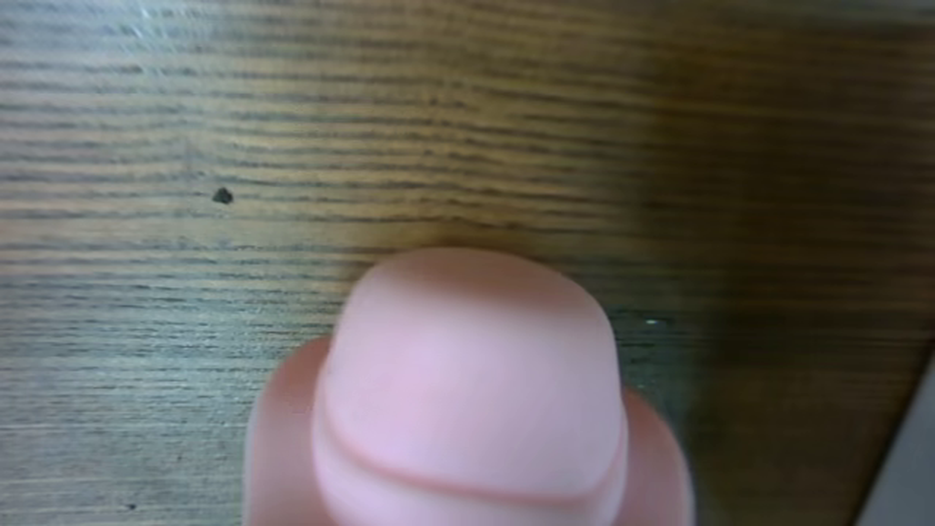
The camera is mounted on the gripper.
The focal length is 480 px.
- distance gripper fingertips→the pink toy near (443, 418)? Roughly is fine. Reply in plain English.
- The gap from the gripper tips to the pink toy near (443, 418) is around 0.04m.
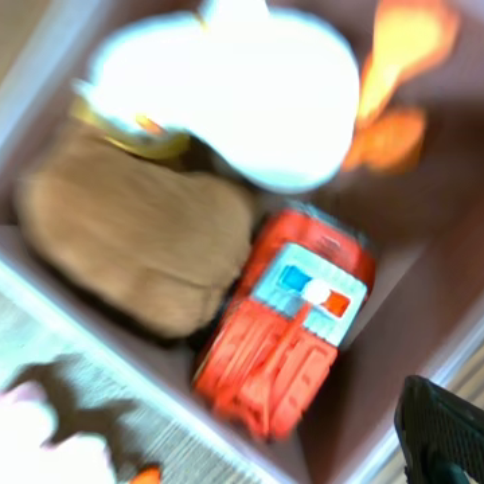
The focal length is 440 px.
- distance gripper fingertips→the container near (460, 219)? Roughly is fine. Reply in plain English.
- The gap from the gripper tips to the container near (460, 219) is around 0.20m.
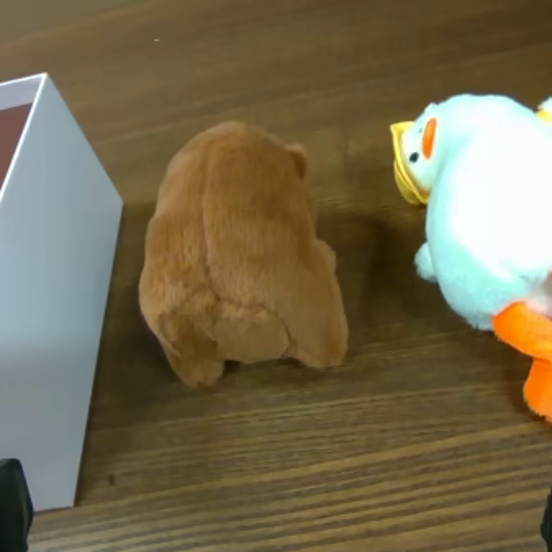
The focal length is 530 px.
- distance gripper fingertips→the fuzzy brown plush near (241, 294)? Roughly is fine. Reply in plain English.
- The gap from the gripper tips to the fuzzy brown plush near (241, 294) is around 0.11m.
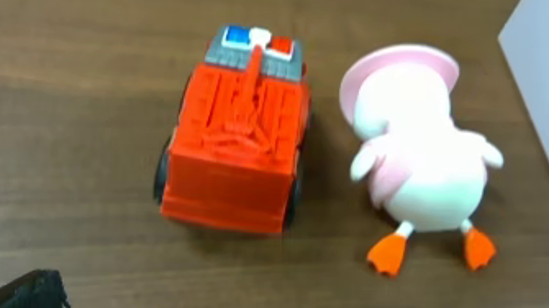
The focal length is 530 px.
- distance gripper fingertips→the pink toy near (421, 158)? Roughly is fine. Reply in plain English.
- The gap from the gripper tips to the pink toy near (421, 158) is around 0.15m.
